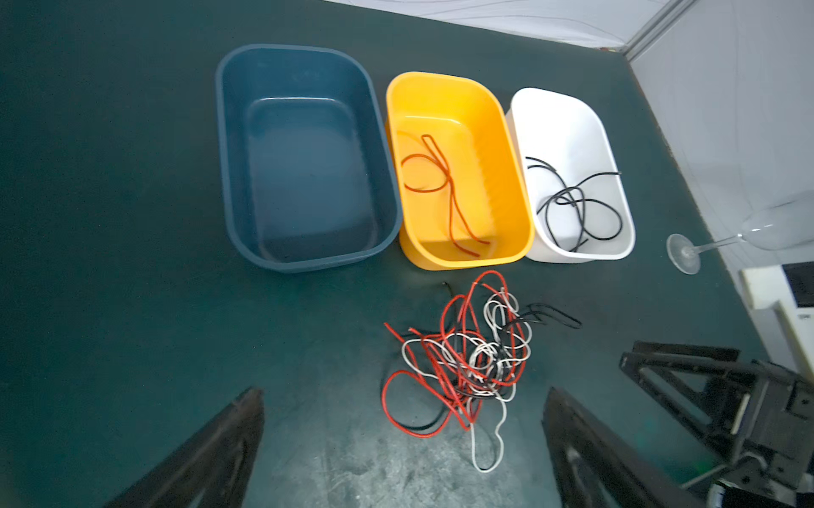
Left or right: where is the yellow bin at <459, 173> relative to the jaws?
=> The answer is right.
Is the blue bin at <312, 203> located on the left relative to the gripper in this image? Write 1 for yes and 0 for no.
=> 1
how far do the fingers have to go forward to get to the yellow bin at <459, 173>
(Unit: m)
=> Still 0.350 m.
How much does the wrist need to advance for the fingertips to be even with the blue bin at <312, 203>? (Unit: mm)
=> Roughly 262 mm ahead of the tips.
